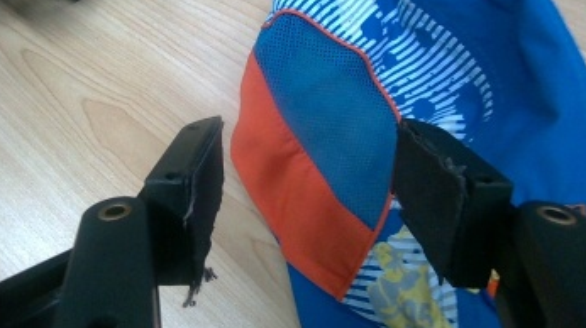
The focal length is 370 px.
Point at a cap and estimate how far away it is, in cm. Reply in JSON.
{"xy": [414, 31], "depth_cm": 17.3}
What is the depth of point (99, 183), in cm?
19.2
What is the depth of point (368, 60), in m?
0.176
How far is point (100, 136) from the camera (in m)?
0.203
